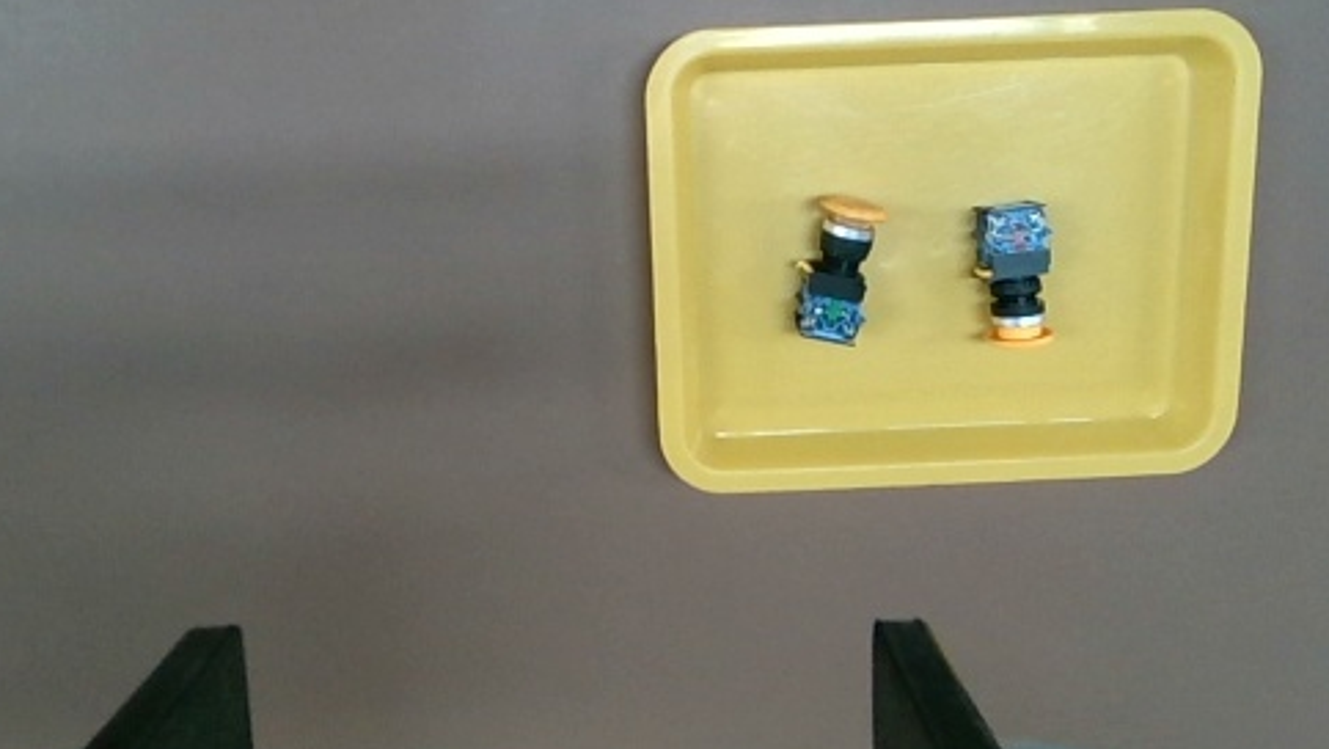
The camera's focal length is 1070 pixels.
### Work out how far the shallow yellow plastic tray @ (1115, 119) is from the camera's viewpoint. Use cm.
60.1 cm

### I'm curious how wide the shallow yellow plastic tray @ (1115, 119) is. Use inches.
13.2 in

